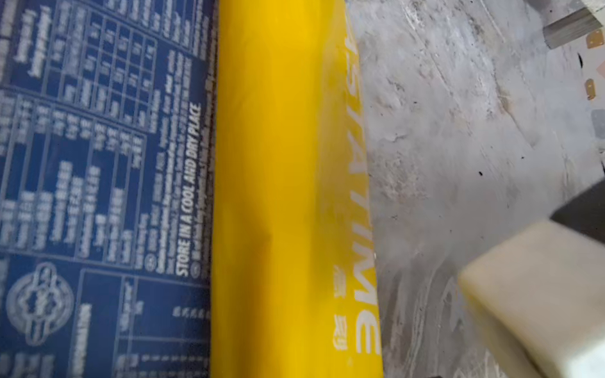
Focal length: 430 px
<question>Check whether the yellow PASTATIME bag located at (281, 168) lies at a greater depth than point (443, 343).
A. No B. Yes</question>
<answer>A</answer>
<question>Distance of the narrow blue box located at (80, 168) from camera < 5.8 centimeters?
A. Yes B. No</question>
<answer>B</answer>
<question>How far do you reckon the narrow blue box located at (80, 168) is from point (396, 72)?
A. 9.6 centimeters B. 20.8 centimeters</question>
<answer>B</answer>
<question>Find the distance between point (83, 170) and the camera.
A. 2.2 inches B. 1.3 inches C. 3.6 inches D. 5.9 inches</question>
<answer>C</answer>
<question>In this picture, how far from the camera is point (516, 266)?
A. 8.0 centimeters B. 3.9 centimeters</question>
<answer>A</answer>
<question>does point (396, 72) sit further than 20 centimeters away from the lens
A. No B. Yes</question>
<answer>B</answer>
